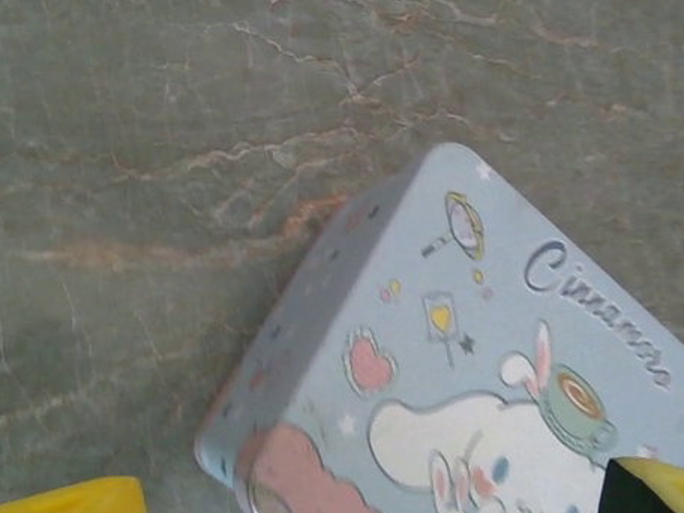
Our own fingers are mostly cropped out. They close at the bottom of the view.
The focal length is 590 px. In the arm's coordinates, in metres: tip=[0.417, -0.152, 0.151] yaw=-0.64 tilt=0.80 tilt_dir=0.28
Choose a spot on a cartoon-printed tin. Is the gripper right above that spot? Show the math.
Cartoon-printed tin: at (422, 417)
Where the gripper would land: (231, 443)
Gap right in the image ≈ 0.052 m
Gap up in the image ≈ 0.005 m
Image right, in the arm's axes = (cos(yaw), sin(yaw)) = (cos(-0.64), sin(-0.64)) = (0.802, -0.597)
Image up, in the arm's axes = (-sin(yaw), cos(yaw)) = (0.597, 0.802)
Move = gap right * image right + gap up * image up = 0.052 * (0.802, -0.597) + 0.005 * (0.597, 0.802) = (0.045, -0.027) m
Goal = tip + move = (0.417, -0.152) + (0.045, -0.027) = (0.462, -0.179) m
Distance to move = sqrt(0.045^2 + (-0.027)^2) = 0.052 m
Lined up (within 0.02 m)? 0.052 >= 0.02, so no
